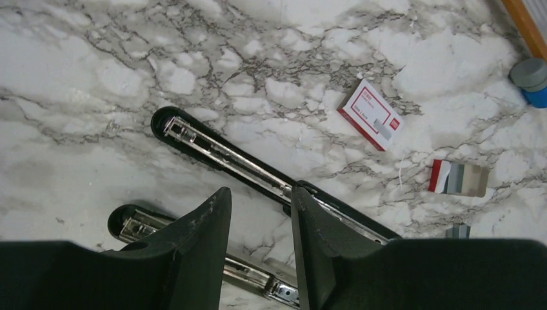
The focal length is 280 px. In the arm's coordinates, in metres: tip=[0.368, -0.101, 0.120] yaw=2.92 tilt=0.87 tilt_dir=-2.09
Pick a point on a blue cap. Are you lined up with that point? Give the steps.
Blue cap: at (532, 81)
Spot straight below the gripper: (234, 177)
Error right in the picture ≈ 0.361 m
Error up in the picture ≈ 0.103 m
Picture right, in the arm's axes = (cos(yaw), sin(yaw)) = (cos(2.92), sin(2.92)) = (-0.976, 0.220)
Picture up, in the arm's axes = (-sin(yaw), cos(yaw)) = (-0.220, -0.976)
Move = error right × picture right + error up × picture up = 0.361 × (-0.976, 0.220) + 0.103 × (-0.220, -0.976) = (-0.375, -0.021) m
New position = tip + move = (0.368, -0.101) + (-0.375, -0.021) = (-0.007, -0.122) m
Length of the move = √((-0.375)² + (-0.021)²) = 0.376 m
Lined up (within 0.02 m)? 0.376 ≥ 0.02, so no
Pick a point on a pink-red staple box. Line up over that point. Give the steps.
Pink-red staple box: at (370, 114)
Spot straight below the gripper: (234, 177)
Error right in the picture ≈ 0.140 m
Error up in the picture ≈ 0.056 m
Picture right, in the arm's axes = (cos(yaw), sin(yaw)) = (cos(2.92), sin(2.92)) = (-0.976, 0.220)
Picture up, in the arm's axes = (-sin(yaw), cos(yaw)) = (-0.220, -0.976)
Move = error right × picture right + error up × picture up = 0.140 × (-0.976, 0.220) + 0.056 × (-0.220, -0.976) = (-0.149, -0.024) m
New position = tip + move = (0.368, -0.101) + (-0.149, -0.024) = (0.219, -0.125) m
Length of the move = √((-0.149)² + (-0.024)²) = 0.151 m
Lined up already (within 0.02 m)? 0.151 ≥ 0.02, so no
